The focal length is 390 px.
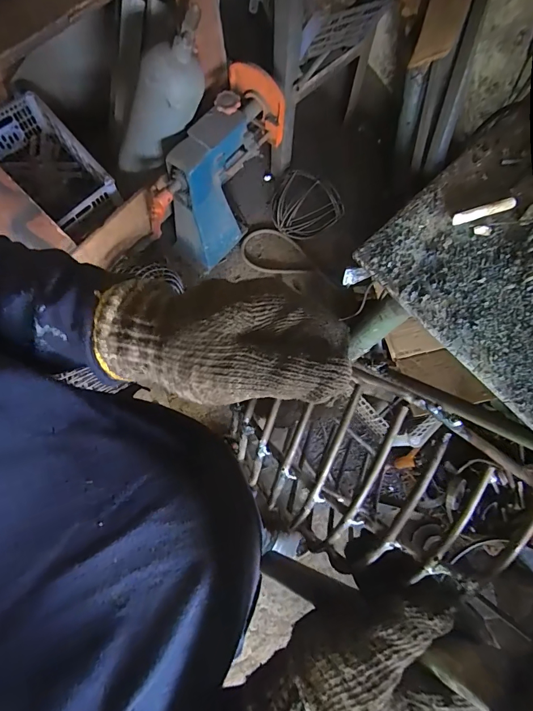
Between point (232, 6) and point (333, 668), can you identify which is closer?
point (333, 668)

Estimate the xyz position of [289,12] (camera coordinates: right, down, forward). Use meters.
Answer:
(0.055, -0.820, 0.926)

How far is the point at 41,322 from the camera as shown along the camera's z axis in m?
0.238

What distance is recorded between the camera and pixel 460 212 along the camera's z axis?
17.25 inches

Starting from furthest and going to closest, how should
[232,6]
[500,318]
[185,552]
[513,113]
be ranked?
[232,6] → [513,113] → [500,318] → [185,552]

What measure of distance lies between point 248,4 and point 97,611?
4.879 ft

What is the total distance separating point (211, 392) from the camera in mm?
207

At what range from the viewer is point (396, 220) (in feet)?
1.432

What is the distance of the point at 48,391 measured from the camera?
0.775ft

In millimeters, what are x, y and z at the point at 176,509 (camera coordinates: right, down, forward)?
(-60, 102, 257)

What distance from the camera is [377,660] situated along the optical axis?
202mm

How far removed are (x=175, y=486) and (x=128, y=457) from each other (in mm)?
38

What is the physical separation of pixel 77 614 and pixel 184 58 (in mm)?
1080

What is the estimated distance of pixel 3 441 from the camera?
0.193m

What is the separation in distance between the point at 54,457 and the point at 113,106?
1468 millimetres

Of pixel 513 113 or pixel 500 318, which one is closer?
pixel 500 318

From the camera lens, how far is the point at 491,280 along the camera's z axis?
0.427 meters

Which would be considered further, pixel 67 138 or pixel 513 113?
pixel 67 138

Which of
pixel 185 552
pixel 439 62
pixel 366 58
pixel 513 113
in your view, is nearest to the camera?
pixel 185 552

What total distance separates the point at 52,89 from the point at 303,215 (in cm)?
92.8

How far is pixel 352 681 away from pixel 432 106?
1348 mm

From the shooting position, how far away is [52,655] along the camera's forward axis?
0.173 m

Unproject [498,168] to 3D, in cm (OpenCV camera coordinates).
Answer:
(27.4, -22.1, 45.8)
